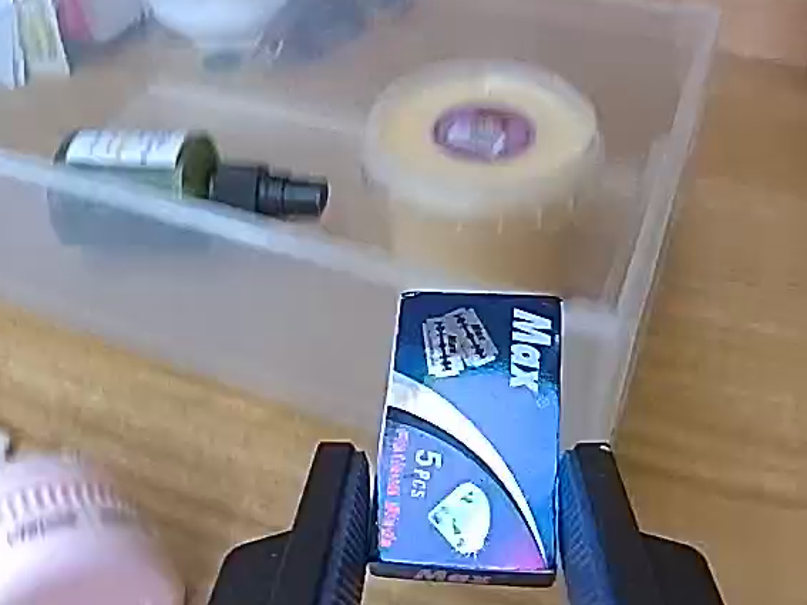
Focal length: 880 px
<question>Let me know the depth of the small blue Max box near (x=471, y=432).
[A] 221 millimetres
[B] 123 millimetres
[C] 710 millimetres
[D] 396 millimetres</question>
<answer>B</answer>
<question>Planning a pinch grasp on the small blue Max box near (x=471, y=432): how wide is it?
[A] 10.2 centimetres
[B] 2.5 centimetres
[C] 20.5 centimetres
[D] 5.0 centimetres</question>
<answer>B</answer>
